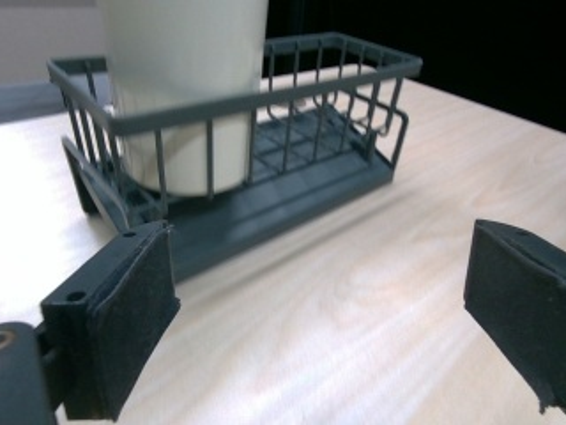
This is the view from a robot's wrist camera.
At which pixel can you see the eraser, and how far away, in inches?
I can't spot any eraser.
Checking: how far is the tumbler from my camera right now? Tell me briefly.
About 6.9 inches from the camera.
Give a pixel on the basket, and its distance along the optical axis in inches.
column 313, row 167, 11.7 inches
